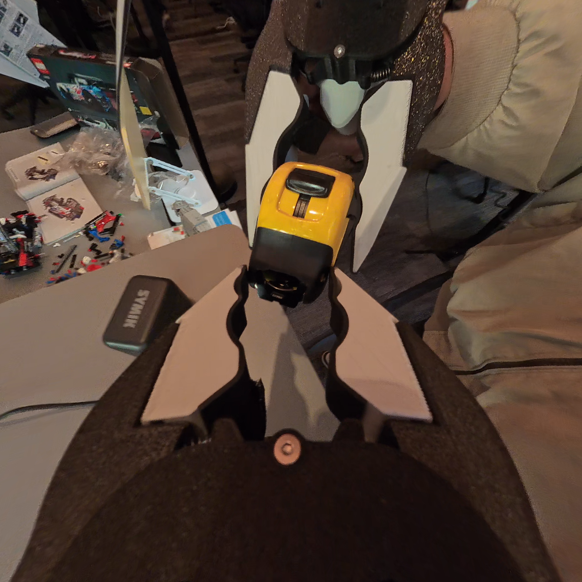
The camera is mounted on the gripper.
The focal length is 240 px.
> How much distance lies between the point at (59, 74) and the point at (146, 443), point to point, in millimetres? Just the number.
1343
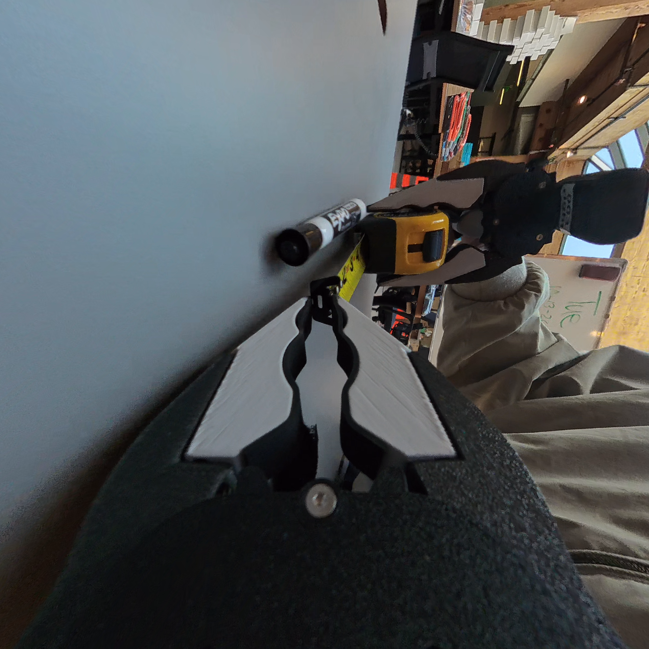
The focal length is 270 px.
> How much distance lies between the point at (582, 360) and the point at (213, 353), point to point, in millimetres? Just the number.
505
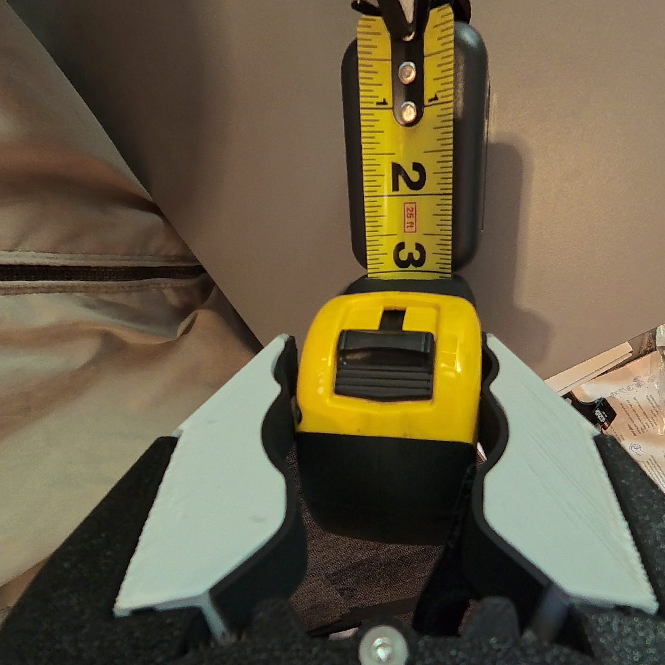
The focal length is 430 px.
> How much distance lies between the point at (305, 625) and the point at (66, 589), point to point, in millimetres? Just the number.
2271
